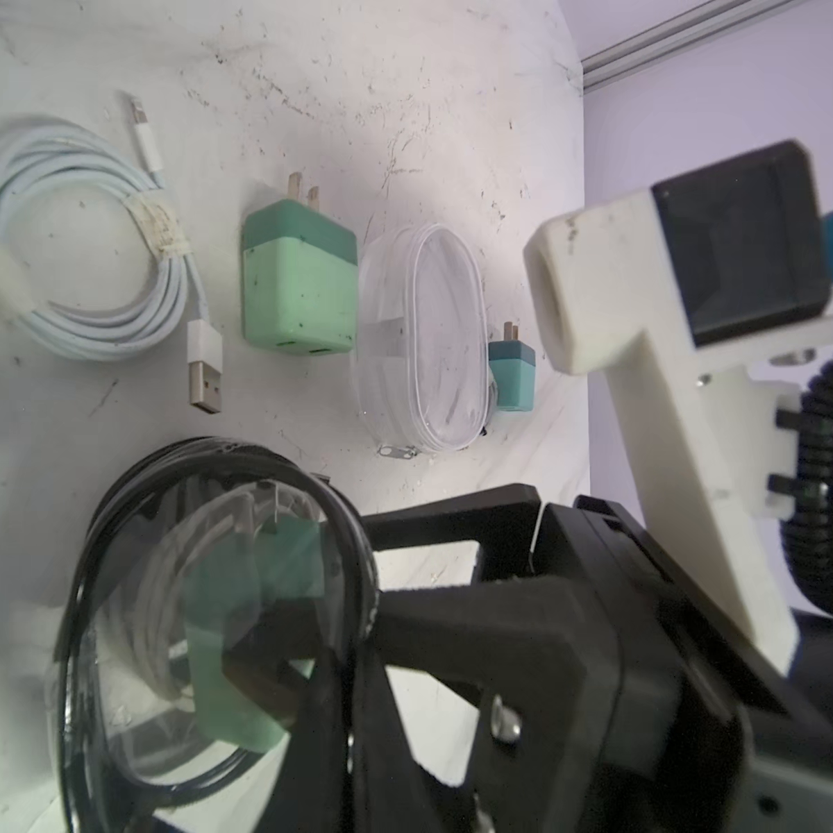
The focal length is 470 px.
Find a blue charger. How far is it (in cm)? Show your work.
Location: (513, 376)
Endpoints: (510, 322), (514, 411)
Size in pixels = √((514 - 510)² + (411 - 322)²) = 89 px
Actual size ≈ 6.6 cm
Distance from the camera = focal length · actual size / size in pixels = 470 · 6.6 / 89 = 34.9 cm
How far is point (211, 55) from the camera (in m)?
0.17
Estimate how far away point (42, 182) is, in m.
0.12
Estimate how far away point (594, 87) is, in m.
0.69
